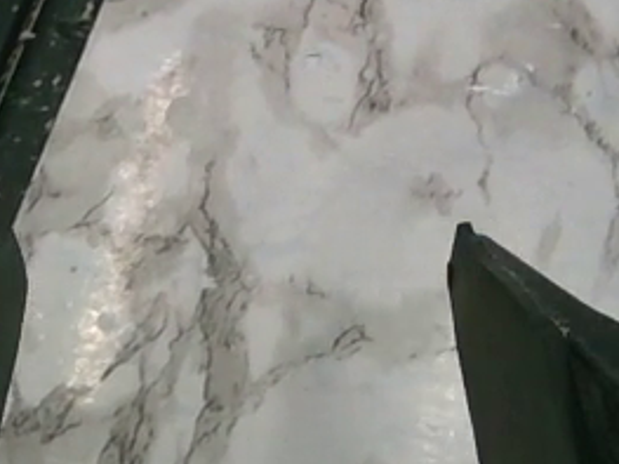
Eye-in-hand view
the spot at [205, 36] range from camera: 35.0cm
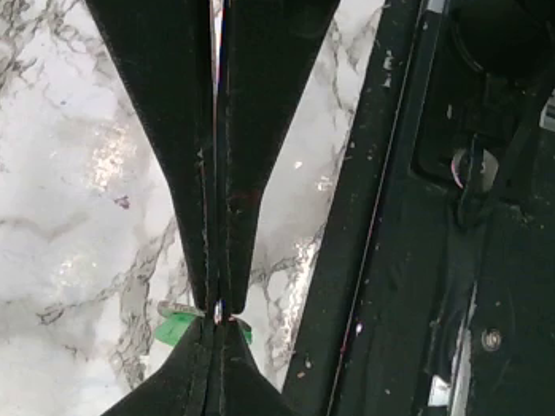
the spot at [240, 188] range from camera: 12.0cm
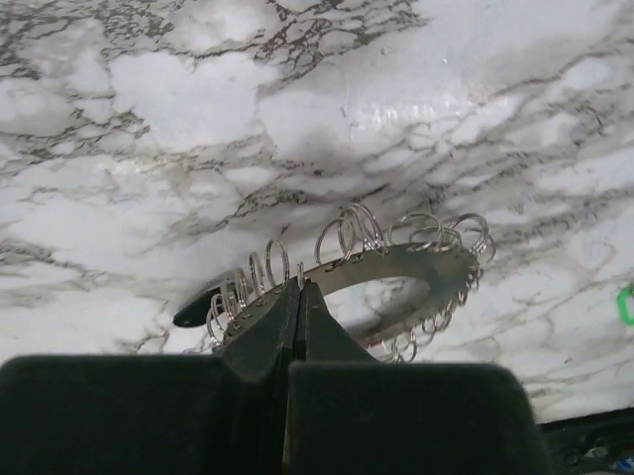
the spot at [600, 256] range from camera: 24.9cm
